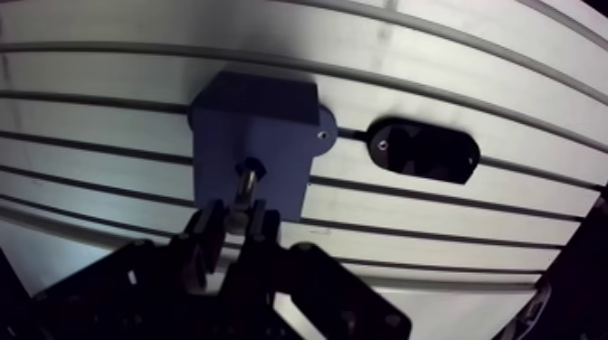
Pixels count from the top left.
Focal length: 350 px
What's the minimum gripper opening that fits around the black oblong fixture at pixel (426, 152)? -> around 5 cm
In terms of distance to the camera, which is greater: the blue block at pixel (270, 136) or the slotted table at pixel (109, 118)? -> the slotted table
If you stretched a string from the blue block at pixel (270, 136) straight to the black oblong fixture at pixel (426, 152), how long would it be? -> around 14 cm
